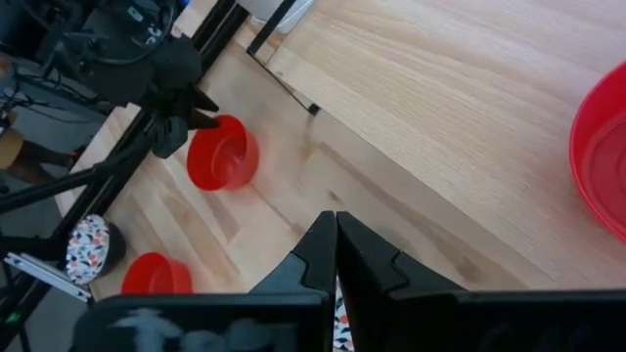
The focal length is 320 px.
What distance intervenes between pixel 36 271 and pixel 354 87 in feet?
2.202

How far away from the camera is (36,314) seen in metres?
0.681

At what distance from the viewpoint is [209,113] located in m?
0.560

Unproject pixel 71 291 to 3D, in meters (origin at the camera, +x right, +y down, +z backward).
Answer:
(-0.453, 0.219, -0.594)

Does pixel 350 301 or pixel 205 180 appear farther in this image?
pixel 205 180

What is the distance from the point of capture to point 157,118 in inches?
16.32

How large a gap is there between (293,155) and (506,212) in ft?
1.017

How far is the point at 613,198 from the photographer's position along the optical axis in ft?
0.586

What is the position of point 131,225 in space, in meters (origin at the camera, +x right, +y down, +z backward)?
(-0.342, 0.094, -0.600)

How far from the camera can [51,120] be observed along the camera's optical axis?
1.662 metres

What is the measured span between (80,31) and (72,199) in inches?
20.16

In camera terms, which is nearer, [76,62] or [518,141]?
[518,141]

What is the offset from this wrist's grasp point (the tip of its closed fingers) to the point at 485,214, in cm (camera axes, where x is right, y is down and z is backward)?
(10.4, 0.7, -9.9)

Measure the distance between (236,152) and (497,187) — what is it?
1.313ft

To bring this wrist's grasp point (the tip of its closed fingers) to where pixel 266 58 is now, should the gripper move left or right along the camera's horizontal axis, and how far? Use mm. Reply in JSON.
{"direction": "left", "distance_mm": 56}

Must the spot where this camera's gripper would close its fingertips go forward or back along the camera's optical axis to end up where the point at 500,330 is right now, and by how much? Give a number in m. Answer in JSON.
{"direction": "back", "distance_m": 0.074}

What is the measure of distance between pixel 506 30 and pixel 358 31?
0.118 meters

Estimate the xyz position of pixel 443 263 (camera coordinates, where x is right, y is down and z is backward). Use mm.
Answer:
(143, 95, -345)

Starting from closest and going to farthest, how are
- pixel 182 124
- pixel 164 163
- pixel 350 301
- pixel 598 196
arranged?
pixel 350 301, pixel 598 196, pixel 182 124, pixel 164 163

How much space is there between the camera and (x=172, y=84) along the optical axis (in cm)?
39.5

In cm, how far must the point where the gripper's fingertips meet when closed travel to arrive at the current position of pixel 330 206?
31.5

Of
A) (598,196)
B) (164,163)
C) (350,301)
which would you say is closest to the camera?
(350,301)

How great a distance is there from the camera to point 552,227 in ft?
0.627

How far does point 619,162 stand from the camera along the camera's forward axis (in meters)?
0.179

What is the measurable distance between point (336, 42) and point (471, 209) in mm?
189

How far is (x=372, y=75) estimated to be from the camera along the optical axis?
0.271 m

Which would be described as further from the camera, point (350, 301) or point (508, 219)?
point (508, 219)
